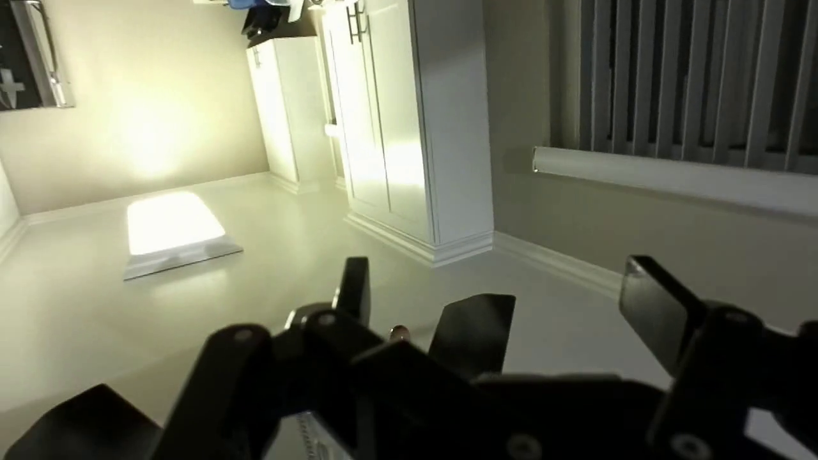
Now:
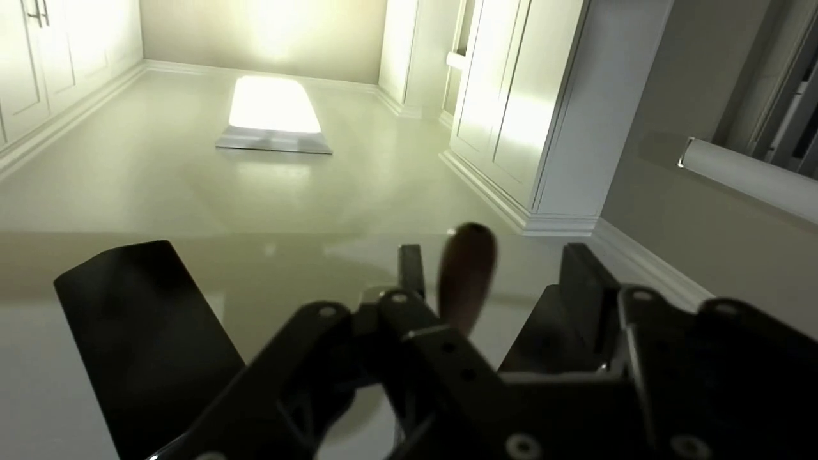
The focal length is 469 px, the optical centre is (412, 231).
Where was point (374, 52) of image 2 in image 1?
[257, 142]
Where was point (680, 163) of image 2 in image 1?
[534, 169]
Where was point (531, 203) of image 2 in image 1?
[432, 237]
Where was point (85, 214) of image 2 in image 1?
[4, 391]
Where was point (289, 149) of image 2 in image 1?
[199, 259]
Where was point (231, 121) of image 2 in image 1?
[132, 251]
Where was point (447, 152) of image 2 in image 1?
[350, 214]
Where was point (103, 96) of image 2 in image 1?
out of view
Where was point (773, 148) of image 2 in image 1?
[593, 137]
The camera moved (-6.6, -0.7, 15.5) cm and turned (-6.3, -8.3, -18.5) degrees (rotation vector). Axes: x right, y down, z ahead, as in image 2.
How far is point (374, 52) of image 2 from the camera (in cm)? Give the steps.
Match in image 1: (257, 142)
Lens distortion: small
With the camera's turn undone = (257, 142) rotated by (6.3, 8.3, 18.5) degrees = (369, 57)
Disparity in x = 369 − 374 = -5 px, too small to triangulate
Depth by eye ≈ 409.6 cm
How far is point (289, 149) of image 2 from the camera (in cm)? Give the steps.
Match in image 1: (199, 259)
Lens distortion: small
With the camera's turn undone = (199, 259) rotated by (6.3, 8.3, 18.5) degrees = (284, 153)
Disparity in x = 284 − 289 = -5 px, too small to triangulate
Depth by eye ≈ 234.8 cm
